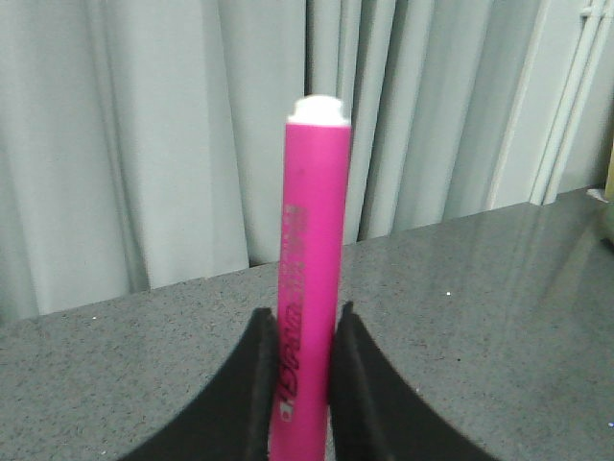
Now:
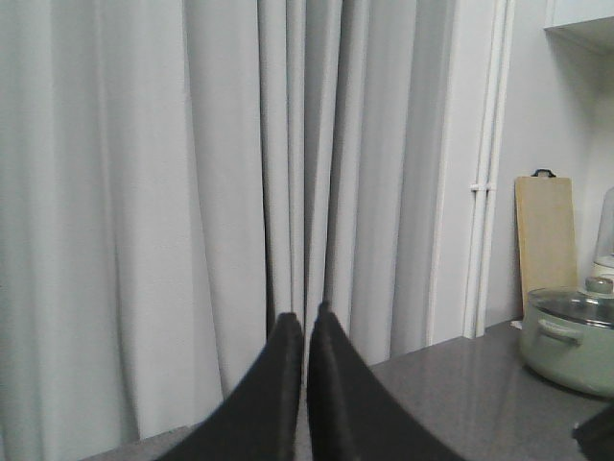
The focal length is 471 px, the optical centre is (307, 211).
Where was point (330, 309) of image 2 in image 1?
[379, 159]
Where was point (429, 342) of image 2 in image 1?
[489, 205]
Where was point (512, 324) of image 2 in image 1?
[589, 192]
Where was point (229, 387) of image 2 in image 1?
[255, 237]
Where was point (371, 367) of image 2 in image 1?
[420, 228]
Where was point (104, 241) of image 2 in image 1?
[83, 36]
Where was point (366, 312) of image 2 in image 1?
[422, 166]
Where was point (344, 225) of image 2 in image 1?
[411, 49]
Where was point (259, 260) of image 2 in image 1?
[296, 88]
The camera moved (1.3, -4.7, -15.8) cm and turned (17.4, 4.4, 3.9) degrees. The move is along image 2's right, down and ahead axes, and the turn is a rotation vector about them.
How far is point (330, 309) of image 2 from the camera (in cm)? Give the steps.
Same point in image 1: (379, 159)
Lens distortion: small
Without the rotation = (379, 159) rotated by (-17.4, -4.4, -3.9) degrees = (344, 300)
Shift in x = 344 - 330 = 14 px
Pixels from centre = 344 - 307 = 37 px
Depth = (focal length × move right - pixels from centre × move ahead) / shift = (471 × 1.3 - 37 × (-15.8)) / 14 = (612.3 - (-584.6)) / 14 = 1196.9 / 14 = 85.5 cm
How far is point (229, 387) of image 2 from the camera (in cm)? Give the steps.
Same point in image 1: (255, 237)
Lens distortion: small
Without the rotation = (255, 237) rotated by (-17.4, -4.4, -3.9) degrees = (220, 394)
Shift in x = 220 - 229 = -9 px, too small to triangulate
Depth ≈ 77.0 cm
